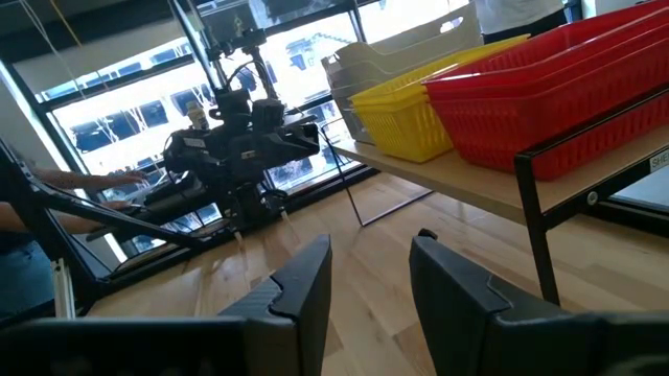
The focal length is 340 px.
Which horizontal and vertical shift centers the end effector on the yellow basket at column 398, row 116 in inches? Use a full sentence.
The sideways and vertical offset from the gripper's axis to the yellow basket is 1.6 inches to the right and 0.4 inches up.

Looking down the gripper's axis, how far ahead of the tips is the yellow basket in inches? Use a full sentence.
For the fingertips to be even with the yellow basket, the arm must advance 8.0 inches.

